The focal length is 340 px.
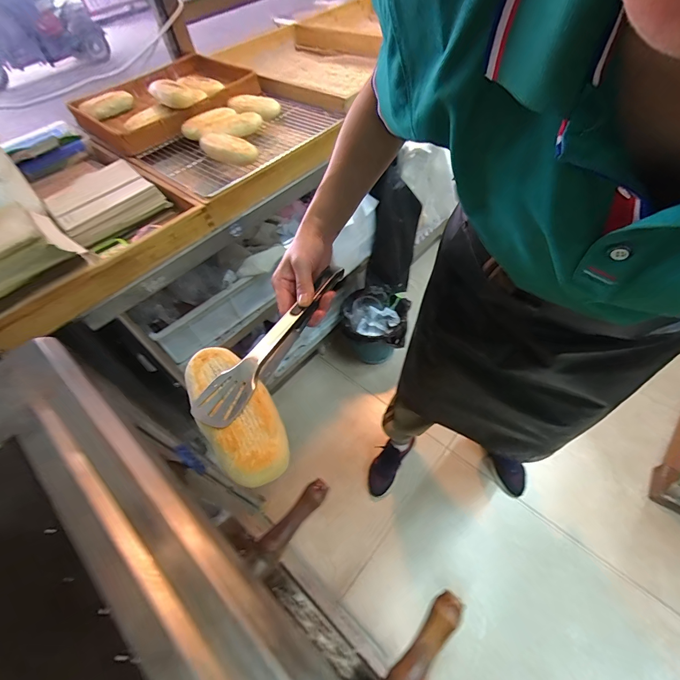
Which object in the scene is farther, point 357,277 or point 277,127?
point 357,277

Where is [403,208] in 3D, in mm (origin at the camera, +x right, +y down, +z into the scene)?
(203, -419, 1088)

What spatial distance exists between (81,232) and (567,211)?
802mm

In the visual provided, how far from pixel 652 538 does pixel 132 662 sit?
1403 mm

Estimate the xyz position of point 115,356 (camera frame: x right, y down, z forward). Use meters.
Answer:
(-0.515, 0.039, 0.785)

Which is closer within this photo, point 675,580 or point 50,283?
point 50,283

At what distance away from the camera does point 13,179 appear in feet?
2.213

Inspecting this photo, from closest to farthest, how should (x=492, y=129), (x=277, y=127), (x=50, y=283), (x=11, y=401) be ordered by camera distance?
(x=492, y=129)
(x=11, y=401)
(x=50, y=283)
(x=277, y=127)

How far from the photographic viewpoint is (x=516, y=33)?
0.174 metres

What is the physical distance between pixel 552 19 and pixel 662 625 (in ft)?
4.671

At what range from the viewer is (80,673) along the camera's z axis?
0.683 feet

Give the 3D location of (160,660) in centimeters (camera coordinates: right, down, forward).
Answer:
(-10.9, 19.4, 20.7)

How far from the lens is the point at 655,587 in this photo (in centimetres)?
97.0

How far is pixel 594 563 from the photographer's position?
3.342 ft

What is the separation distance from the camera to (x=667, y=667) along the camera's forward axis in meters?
0.869

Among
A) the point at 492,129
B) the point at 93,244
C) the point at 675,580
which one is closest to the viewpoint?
the point at 492,129

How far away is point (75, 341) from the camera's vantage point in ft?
2.277

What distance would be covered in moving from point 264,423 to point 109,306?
19.32 inches

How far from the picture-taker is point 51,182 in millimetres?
831

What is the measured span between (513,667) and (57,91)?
6.330 ft

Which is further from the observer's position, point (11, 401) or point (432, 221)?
point (432, 221)

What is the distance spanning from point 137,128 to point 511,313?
0.912 meters

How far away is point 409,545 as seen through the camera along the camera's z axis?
3.487 ft
